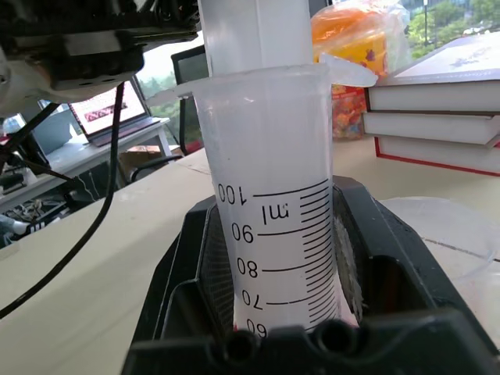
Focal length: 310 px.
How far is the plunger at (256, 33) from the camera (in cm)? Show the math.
True span: about 2.6 cm
Endpoints: (203, 38), (310, 30)
Span in the image = sqrt((310 - 203)^2 + (38 - 30)^2) = 107 px
Distance from the camera = focal length * true span / span in the image = 310 * 2.6 / 107 = 7.5 cm
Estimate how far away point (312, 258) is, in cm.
8.1
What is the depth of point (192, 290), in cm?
6.2
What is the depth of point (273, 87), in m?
0.068
